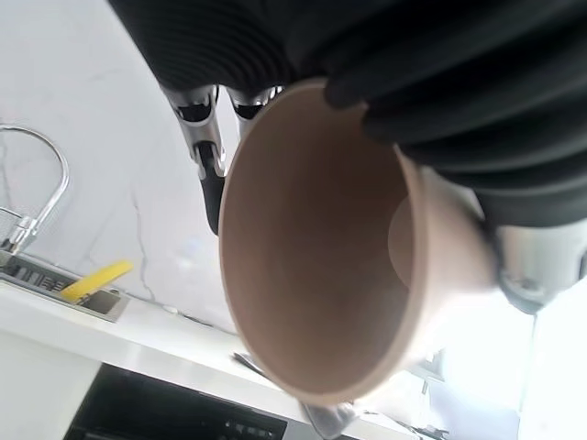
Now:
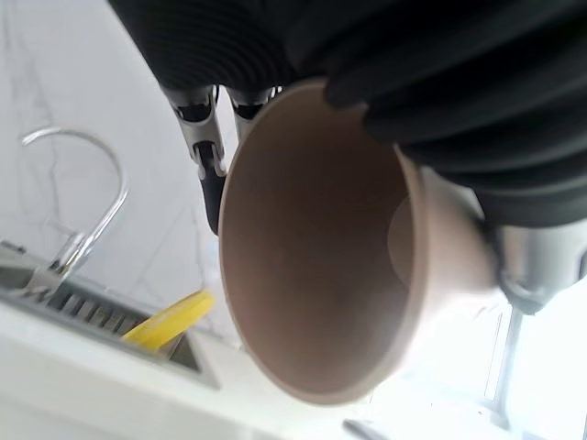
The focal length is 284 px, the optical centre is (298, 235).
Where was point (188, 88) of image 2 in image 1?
on the gripper
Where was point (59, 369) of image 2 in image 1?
out of view
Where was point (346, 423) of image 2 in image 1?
[235, 357]
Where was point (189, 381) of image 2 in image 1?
[86, 314]
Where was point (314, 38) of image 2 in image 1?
on the gripper
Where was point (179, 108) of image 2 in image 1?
on the gripper
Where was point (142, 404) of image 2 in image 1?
[46, 323]
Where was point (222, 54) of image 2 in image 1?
on the gripper
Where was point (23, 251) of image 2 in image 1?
out of view
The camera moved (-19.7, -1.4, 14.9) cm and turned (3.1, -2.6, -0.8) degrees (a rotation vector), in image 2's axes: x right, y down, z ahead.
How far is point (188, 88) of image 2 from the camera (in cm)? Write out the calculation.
Same point in image 1: it moves with the camera, so can't triangulate
Depth by eye ≈ 9.2 cm
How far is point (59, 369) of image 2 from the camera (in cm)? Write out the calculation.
Same point in image 1: out of view, so can't triangulate
Depth by eye ≈ 24.3 cm
